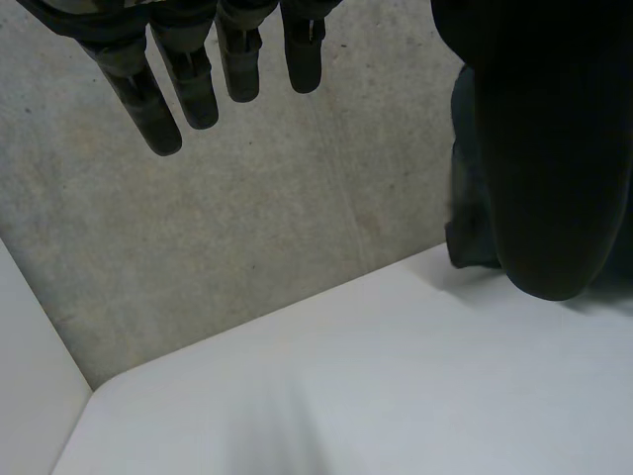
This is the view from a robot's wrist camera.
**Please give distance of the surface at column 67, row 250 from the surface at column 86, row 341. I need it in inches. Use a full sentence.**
The actual distance between the surface at column 67, row 250 and the surface at column 86, row 341 is close to 6.7 in.

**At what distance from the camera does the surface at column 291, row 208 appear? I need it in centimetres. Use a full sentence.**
The z-distance from the camera to the surface at column 291, row 208 is 72.6 cm.

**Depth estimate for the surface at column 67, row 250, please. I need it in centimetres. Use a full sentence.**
The surface at column 67, row 250 has a depth from the camera of 64.6 cm.

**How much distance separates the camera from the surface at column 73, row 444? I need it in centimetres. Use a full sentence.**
Measured from the camera, the surface at column 73, row 444 is 54.7 cm away.

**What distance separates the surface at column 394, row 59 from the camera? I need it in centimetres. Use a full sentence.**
The camera is separated from the surface at column 394, row 59 by 70.5 cm.

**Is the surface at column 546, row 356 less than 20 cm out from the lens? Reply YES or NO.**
NO

